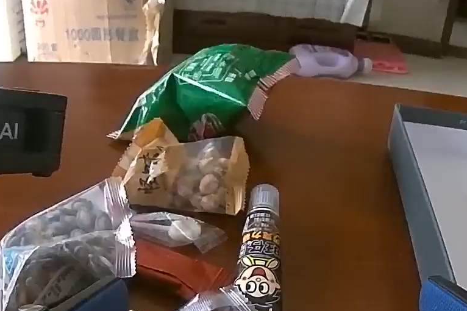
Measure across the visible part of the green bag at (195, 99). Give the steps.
Physical size ≈ 17.0 cm
Edge pixels: (114, 138), (291, 55)
Apparent size = √((291 − 114)² + (138 − 55)²) = 195 px
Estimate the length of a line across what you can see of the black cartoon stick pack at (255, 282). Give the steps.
Physical size ≈ 2.5 cm
Edge pixels: (233, 283), (279, 281)
Apparent size = √((279 − 233)² + (283 − 281)²) = 46 px
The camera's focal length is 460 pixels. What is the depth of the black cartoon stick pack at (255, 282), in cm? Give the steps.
Distance = focal length × physical size ÷ apparent size = 460 × 2.5 ÷ 46 = 25.0 cm
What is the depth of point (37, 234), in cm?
24.6
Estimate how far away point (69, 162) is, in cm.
34.1
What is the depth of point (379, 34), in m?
2.213
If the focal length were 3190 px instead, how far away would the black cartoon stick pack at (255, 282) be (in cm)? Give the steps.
Distance = focal length × physical size ÷ apparent size = 3190 × 2.5 ÷ 46 = 173.4 cm
